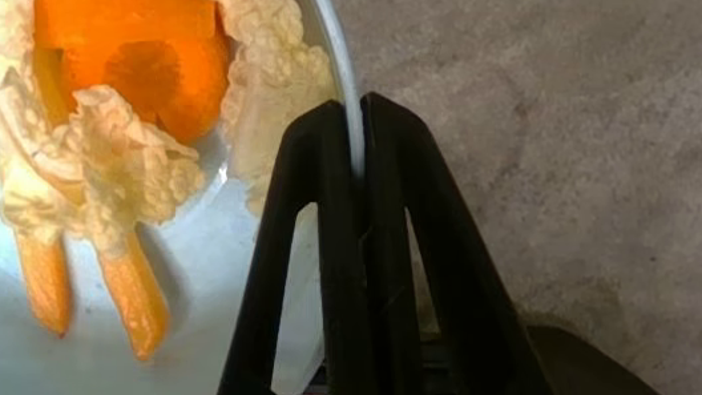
Q: Say which is nearer to the lens: the point at (364, 11) or the point at (32, 319).
A: The point at (32, 319).
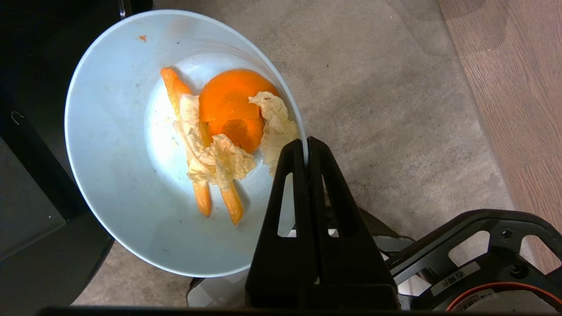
Q: Say which is nearer to the lens: the carpet located at (387, 109) or the point at (214, 248).
A: The point at (214, 248).
